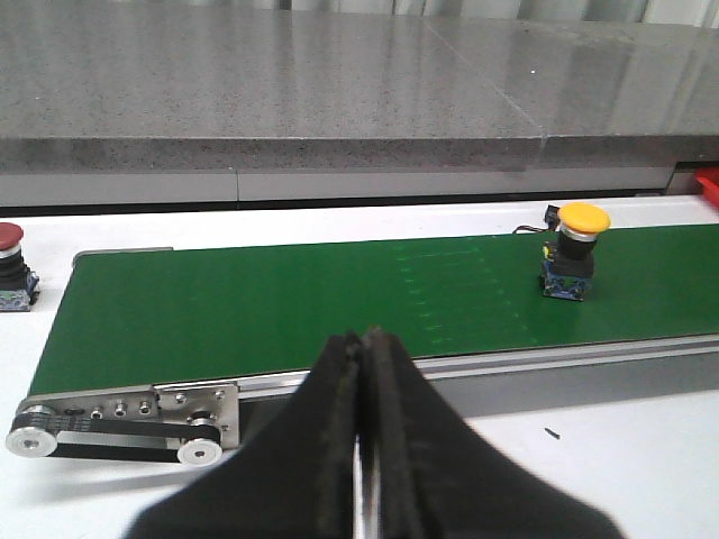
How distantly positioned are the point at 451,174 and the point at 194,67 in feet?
1.293

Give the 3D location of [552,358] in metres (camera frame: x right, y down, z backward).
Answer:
(0.144, 0.084, -0.419)

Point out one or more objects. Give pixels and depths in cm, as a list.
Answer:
- white counter [629, 449]: 43.6 cm

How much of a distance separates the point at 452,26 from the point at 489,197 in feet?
1.687

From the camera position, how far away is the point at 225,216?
65.7 centimetres

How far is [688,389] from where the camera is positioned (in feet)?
1.615

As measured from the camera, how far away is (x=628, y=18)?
125.4 centimetres

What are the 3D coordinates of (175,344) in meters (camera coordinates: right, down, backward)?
(-0.129, 0.068, -0.390)

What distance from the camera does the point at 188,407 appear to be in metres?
0.369

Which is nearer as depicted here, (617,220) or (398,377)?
(398,377)

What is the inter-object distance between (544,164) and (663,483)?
410mm

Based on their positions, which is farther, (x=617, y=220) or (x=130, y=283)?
(x=617, y=220)

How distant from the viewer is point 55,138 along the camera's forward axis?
580 millimetres

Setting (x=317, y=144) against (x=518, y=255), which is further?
(x=317, y=144)

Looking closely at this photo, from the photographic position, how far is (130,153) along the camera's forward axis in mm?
605

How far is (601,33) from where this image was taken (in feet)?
3.752

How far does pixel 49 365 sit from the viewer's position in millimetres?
365

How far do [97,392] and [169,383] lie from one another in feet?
0.138
